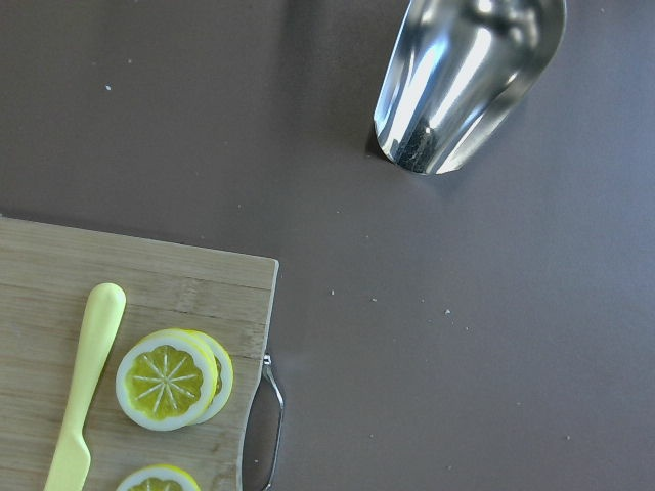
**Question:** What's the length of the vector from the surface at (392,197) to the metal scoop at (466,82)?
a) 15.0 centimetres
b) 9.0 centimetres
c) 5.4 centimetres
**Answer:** b) 9.0 centimetres

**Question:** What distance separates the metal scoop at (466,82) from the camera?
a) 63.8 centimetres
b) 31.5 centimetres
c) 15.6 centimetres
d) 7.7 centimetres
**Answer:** b) 31.5 centimetres

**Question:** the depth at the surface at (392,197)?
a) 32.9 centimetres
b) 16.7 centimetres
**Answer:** a) 32.9 centimetres

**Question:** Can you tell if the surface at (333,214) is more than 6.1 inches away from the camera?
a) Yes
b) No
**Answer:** a) Yes

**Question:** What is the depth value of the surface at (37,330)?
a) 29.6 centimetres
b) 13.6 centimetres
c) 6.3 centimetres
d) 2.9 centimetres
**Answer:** a) 29.6 centimetres

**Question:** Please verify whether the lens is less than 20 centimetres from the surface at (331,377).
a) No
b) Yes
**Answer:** a) No

